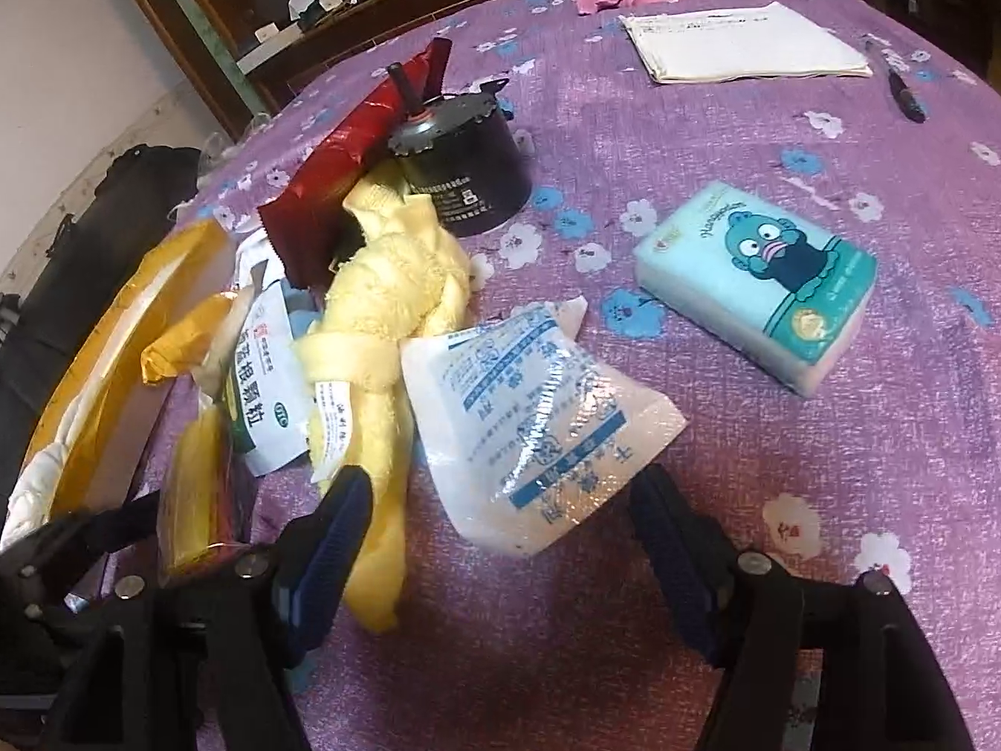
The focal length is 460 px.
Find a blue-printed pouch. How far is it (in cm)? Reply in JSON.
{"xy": [535, 422], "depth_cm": 12.1}
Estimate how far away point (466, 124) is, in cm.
18.1
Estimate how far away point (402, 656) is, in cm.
10.8
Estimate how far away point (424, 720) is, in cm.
9.2
